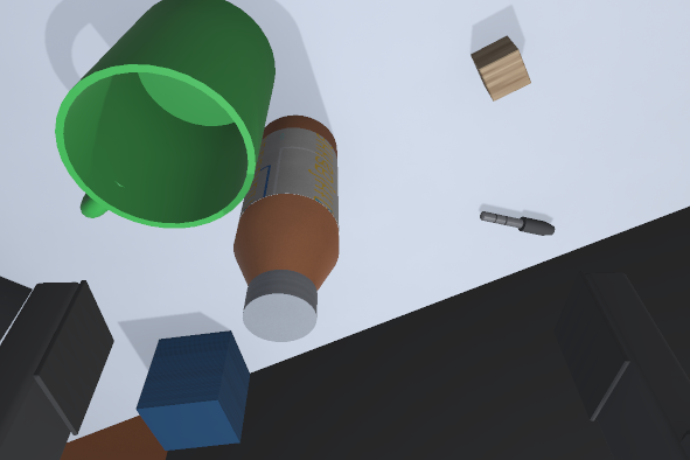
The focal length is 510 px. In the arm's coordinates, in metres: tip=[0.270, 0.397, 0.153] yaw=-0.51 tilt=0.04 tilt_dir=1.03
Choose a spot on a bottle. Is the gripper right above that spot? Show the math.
Bottle: at (288, 228)
Going straight down, the gripper lands at: (333, 5)
Offset right in the image ~ -0.020 m
Offset up in the image ~ -0.066 m
Image right, in the arm's axes = (cos(yaw), sin(yaw)) = (cos(-0.51), sin(-0.51)) = (0.873, -0.488)
Image up, in the arm's axes = (-sin(yaw), cos(yaw)) = (0.488, 0.873)
Move = offset right * image right + offset up * image up = -0.020 * (0.873, -0.488) + (-0.066) * (0.488, 0.873) = (-0.050, -0.048) m
New position = tip + move = (0.270, 0.397) + (-0.050, -0.048) = (0.220, 0.349) m
Distance to move = sqrt((-0.050)**2 + (-0.048)**2) = 0.069 m
Lined up (within 0.02 m)? 0.069 >= 0.02, so no
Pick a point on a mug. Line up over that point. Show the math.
Mug: at (167, 123)
Going straight down, the gripper lands at: (333, 5)
Offset right in the image ~ -0.093 m
Offset up in the image ~ -0.060 m
Image right, in the arm's axes = (cos(yaw), sin(yaw)) = (cos(-0.51), sin(-0.51)) = (0.873, -0.488)
Image up, in the arm's axes = (-sin(yaw), cos(yaw)) = (0.488, 0.873)
Move = offset right * image right + offset up * image up = -0.093 * (0.873, -0.488) + (-0.060) * (0.488, 0.873) = (-0.110, -0.007) m
New position = tip + move = (0.270, 0.397) + (-0.110, -0.007) = (0.160, 0.390) m
Distance to move = sqrt((-0.110)**2 + (-0.007)**2) = 0.110 m
Already lined up (within 0.02 m)? 0.110 >= 0.02, so no
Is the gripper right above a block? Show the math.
Block: at (501, 68)
Going straight down, the gripper lands at: (333, 5)
Offset right in the image ~ 0.087 m
Offset up in the image ~ -0.026 m
Image right, in the arm's axes = (cos(yaw), sin(yaw)) = (cos(-0.51), sin(-0.51)) = (0.873, -0.488)
Image up, in the arm's axes = (-sin(yaw), cos(yaw)) = (0.488, 0.873)
Move = offset right * image right + offset up * image up = 0.087 * (0.873, -0.488) + (-0.026) * (0.488, 0.873) = (0.063, -0.065) m
New position = tip + move = (0.270, 0.397) + (0.063, -0.065) = (0.333, 0.332) m
Distance to move = sqrt(0.063**2 + (-0.065)**2) = 0.091 m
Lined up (within 0.02 m)? 0.091 >= 0.02, so no
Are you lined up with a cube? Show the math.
Cube: at (195, 391)
Going straight down, the gripper lands at: (333, 5)
Offset right in the image ~ -0.103 m
Offset up in the image ~ -0.259 m
Image right, in the arm's axes = (cos(yaw), sin(yaw)) = (cos(-0.51), sin(-0.51)) = (0.873, -0.488)
Image up, in the arm's axes = (-sin(yaw), cos(yaw)) = (0.488, 0.873)
Move = offset right * image right + offset up * image up = -0.103 * (0.873, -0.488) + (-0.259) * (0.488, 0.873) = (-0.216, -0.176) m
New position = tip + move = (0.270, 0.397) + (-0.216, -0.176) = (0.054, 0.221) m
Distance to move = sqrt((-0.216)**2 + (-0.176)**2) = 0.279 m
Lined up (within 0.02 m)? 0.279 >= 0.02, so no
